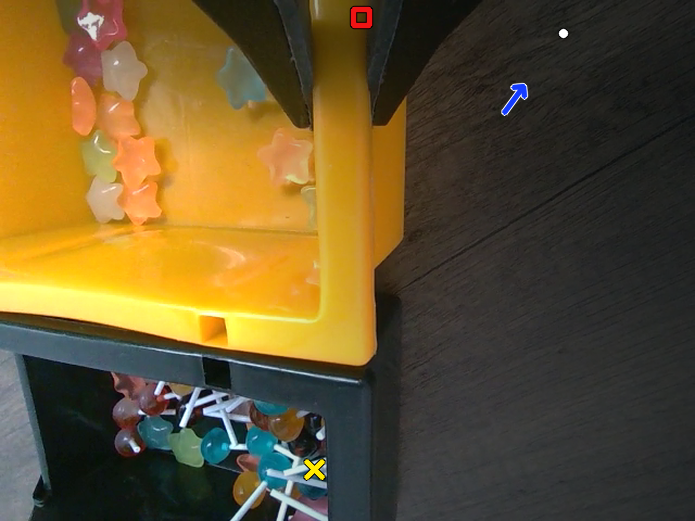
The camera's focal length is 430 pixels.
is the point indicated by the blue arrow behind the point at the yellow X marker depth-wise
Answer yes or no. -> no
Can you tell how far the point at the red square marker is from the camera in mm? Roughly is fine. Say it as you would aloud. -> seventy-one millimetres
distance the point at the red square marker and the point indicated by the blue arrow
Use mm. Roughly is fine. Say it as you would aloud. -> eighty-two millimetres
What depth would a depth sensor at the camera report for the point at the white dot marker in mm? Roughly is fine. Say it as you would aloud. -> one hundred twenty-five millimetres
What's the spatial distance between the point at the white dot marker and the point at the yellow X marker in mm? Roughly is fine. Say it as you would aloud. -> one hundred seventy-seven millimetres
